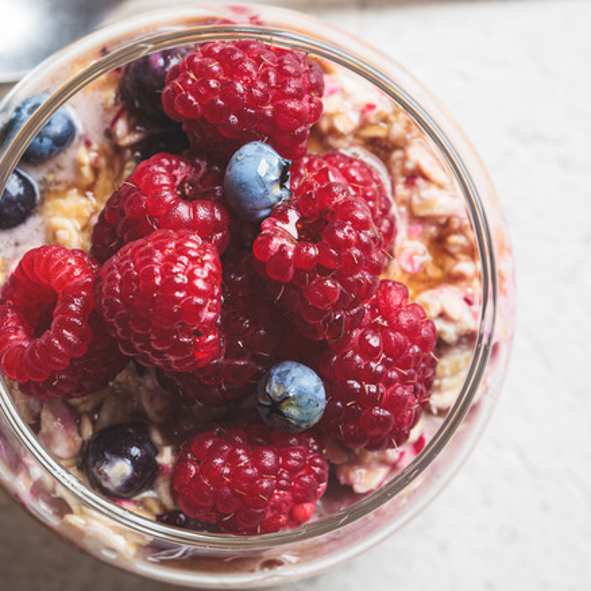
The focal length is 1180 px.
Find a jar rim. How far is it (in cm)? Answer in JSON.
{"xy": [207, 35], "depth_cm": 18.5}
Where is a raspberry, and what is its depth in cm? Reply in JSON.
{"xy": [381, 373], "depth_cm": 17.0}
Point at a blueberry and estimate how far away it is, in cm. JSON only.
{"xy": [255, 181], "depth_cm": 16.5}
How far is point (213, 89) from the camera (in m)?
0.171
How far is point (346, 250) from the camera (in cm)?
16.2
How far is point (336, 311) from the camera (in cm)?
16.4
